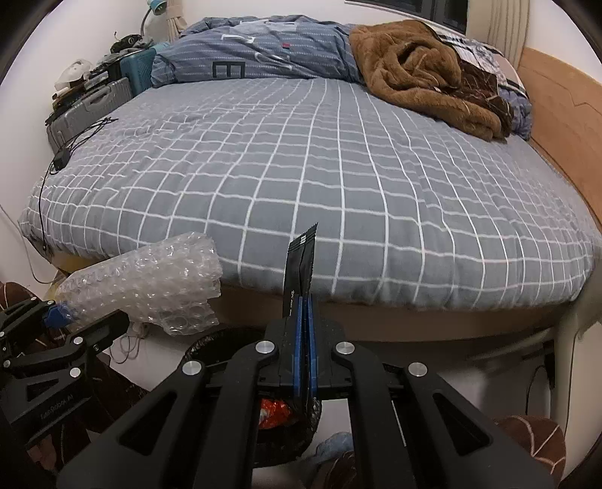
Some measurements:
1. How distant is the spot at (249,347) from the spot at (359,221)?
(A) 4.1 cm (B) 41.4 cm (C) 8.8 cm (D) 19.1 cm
D
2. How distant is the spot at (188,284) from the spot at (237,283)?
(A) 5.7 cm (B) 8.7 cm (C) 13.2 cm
C
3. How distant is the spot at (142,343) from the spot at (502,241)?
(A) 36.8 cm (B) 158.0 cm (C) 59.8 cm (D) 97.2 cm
D
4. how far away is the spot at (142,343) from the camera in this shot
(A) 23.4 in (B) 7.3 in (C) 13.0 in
A
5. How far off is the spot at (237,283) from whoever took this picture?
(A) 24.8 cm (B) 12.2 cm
A
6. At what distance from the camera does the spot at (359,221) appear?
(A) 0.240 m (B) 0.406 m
A
